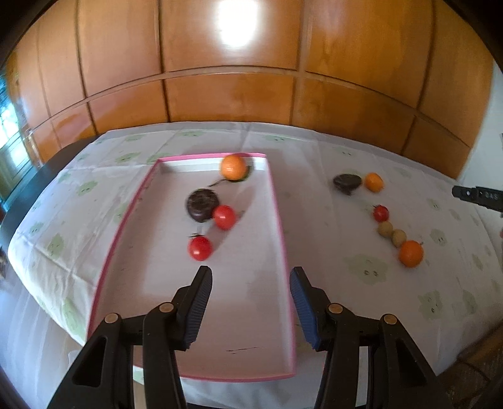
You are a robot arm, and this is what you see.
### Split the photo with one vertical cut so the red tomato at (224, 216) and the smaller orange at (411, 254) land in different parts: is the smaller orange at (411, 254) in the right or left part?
Right.

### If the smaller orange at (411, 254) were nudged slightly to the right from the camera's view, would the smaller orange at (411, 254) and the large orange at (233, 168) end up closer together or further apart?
Further apart.

